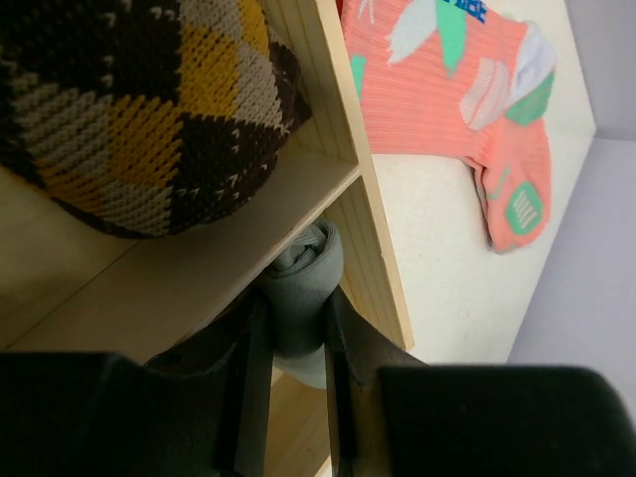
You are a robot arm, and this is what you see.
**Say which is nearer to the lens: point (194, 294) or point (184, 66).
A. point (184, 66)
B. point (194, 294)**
A. point (184, 66)

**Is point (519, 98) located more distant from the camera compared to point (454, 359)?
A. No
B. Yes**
A. No

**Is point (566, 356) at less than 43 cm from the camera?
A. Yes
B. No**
B. No

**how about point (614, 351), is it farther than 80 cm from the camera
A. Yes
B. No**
B. No

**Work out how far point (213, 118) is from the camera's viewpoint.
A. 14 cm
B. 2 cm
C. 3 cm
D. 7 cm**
D. 7 cm

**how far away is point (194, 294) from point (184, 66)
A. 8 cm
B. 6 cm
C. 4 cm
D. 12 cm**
B. 6 cm

